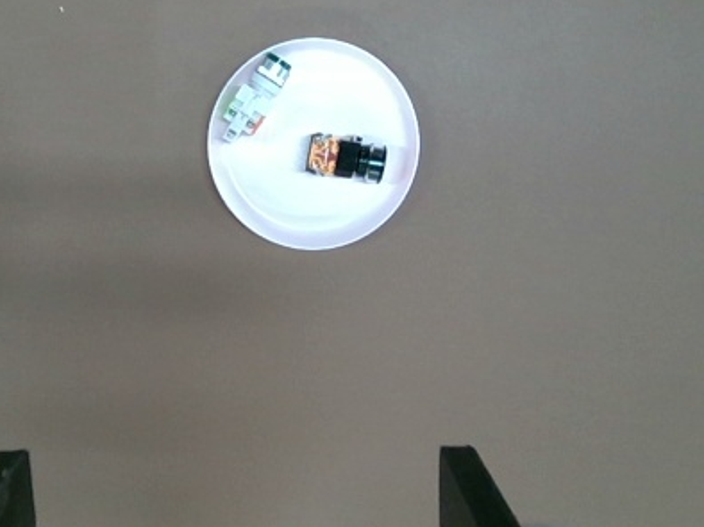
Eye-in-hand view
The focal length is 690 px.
Give the depth of the spot at (268, 58) relative to the camera. [cm] Roughly is fine. Number only. 57
The spot at (444, 499) further away than the spot at (385, 188)? True or false? False.
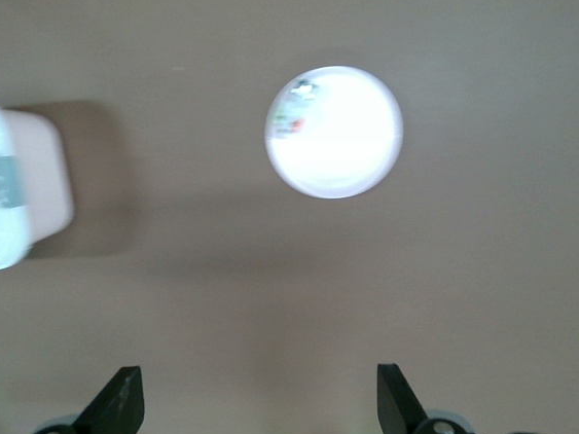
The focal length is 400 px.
Give the depth of the spot at (191, 289) relative to the camera. [cm] Roughly is fine. Number only. 67
The spot at (211, 360) further away than the spot at (400, 11)? True or false? True.
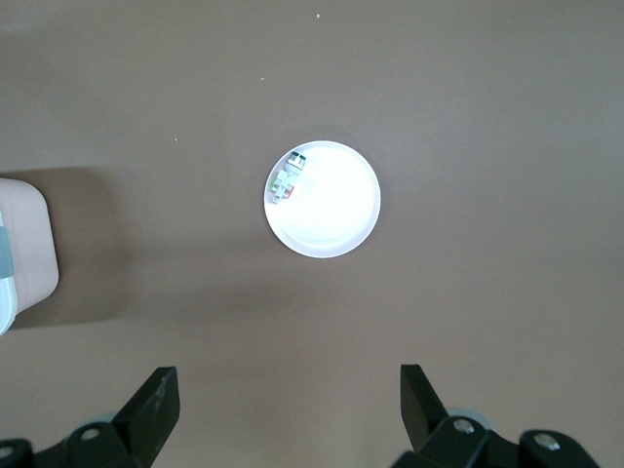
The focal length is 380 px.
Give the depth of the spot at (392, 445) relative to the camera. [cm] Roughly is fine. Number only. 67
The spot at (0, 298) further away than the spot at (117, 77)? True or false? False.
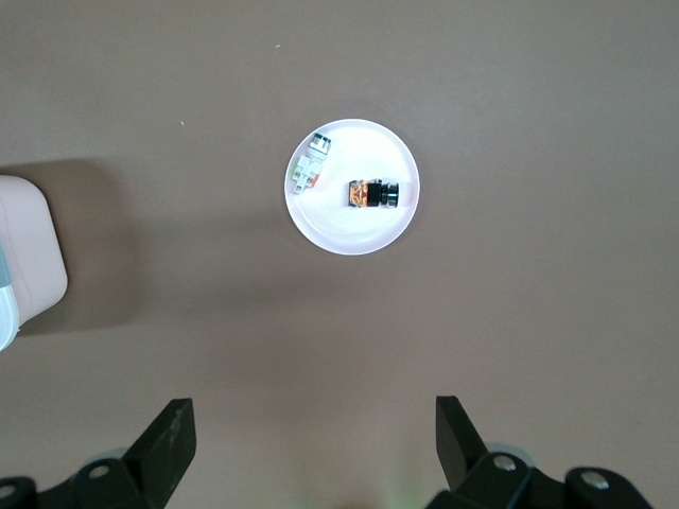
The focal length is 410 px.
Give the depth of the spot at (432, 454) relative to the camera. [cm] Roughly is fine. Number only. 67
The spot at (30, 466) further away than the spot at (281, 31)? True or false? True.
